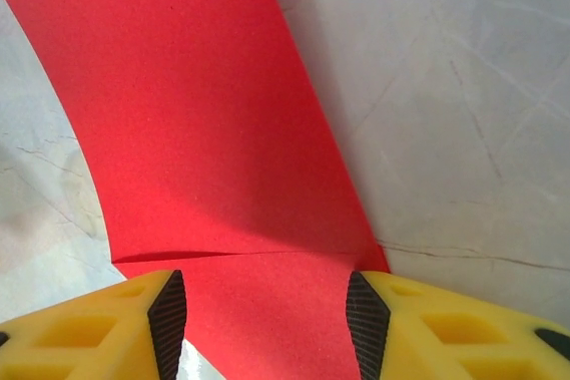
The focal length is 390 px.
(1) How should I move, left or right, to get my gripper in line with the red paper @ (142, 3)?
Solution: left
(2) how much further does the gripper need to advance to be level with the red paper @ (142, 3)
Answer in centimeters. Number only.
Solution: 3.7
(3) How far is the red paper @ (142, 3) from the tool's pointing line, up or down, in the wrist camera image? Answer in centimeters. Number only. Positive means down.
Solution: -6.0
